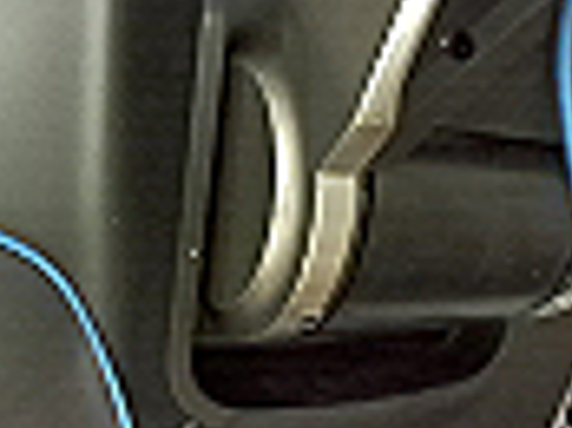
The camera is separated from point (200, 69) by 22.8 centimetres.
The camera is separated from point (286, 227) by 20.8 centimetres.
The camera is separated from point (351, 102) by 19.7 centimetres.
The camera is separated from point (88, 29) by 24.6 centimetres.
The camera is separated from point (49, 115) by 23.9 centimetres.
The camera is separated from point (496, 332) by 34.6 centimetres.
